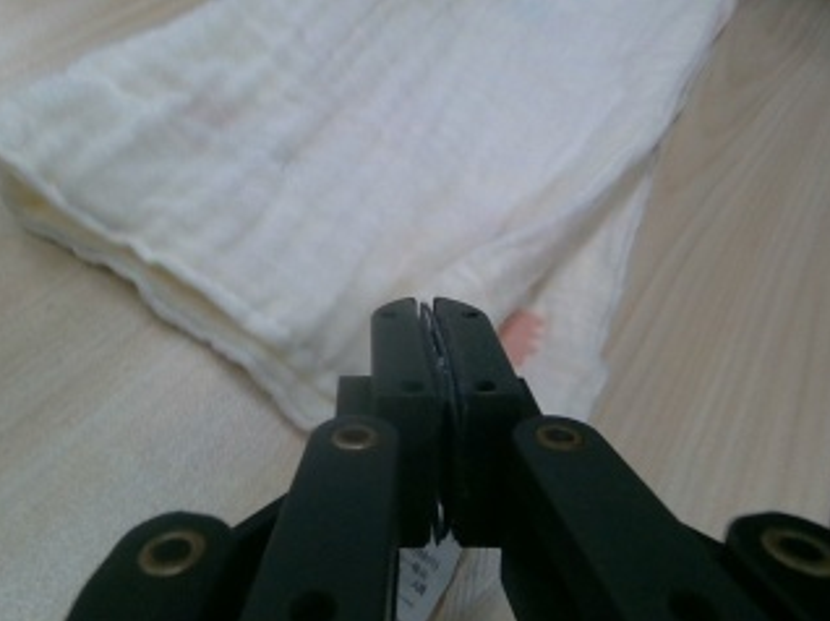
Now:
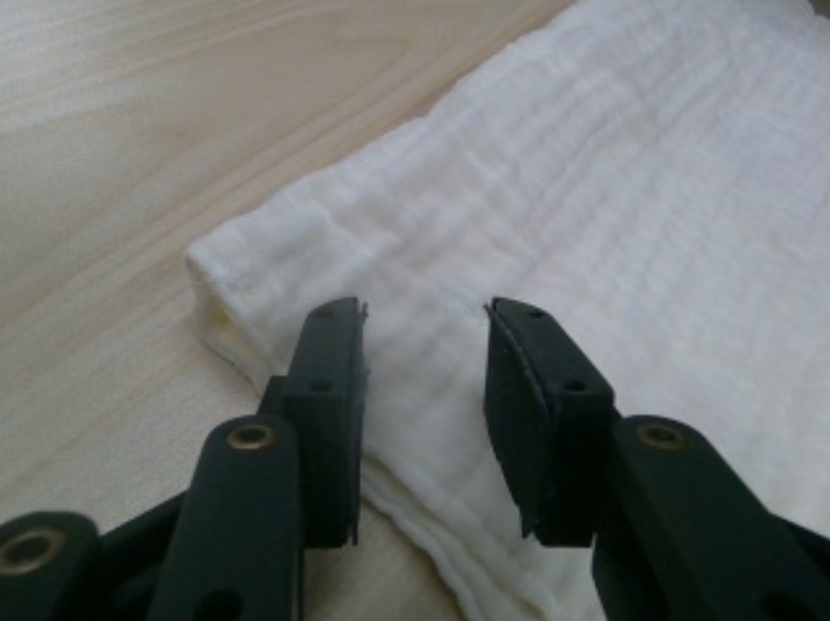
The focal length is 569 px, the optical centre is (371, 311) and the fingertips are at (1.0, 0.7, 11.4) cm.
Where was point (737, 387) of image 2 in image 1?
[518, 206]
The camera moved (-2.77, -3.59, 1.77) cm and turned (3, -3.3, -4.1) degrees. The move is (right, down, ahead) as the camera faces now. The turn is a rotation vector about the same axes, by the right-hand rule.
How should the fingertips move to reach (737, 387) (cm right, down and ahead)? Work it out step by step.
In image 1: (518, 206)
Lens distortion: small
With the camera's turn undone = (518, 206) rotated by (-3, 3.3, 4.1) degrees = (558, 247)
Disparity in x = 558 - 737 = -179 px
Pixels from centre = 558 - 371 = 187 px
Depth = (focal length × move right - pixels from centre × move ahead) / disparity = (569 × (-2.77) - 187 × 1.77) / (-179) = (-1576.13 - 330.99) / (-179) = -1907.12 / (-179) = 10.7 cm
Right of the camera = (x - centre x) × depth / focal length = (737 - 371) × 10.7 / 569 = 6.9 cm
Down from the camera = (y - centre y) × depth / focal length = (387 - 311) × 10.7 / 569 = 1.4 cm
From the fingertips = (right, down, depth) - fingertips = (6.9, 1.4, 10.7) - (1.0, 0.7, 11.4) = (5.9, 0.7, -0.7) cm
Is that point where the fingertips would close? no
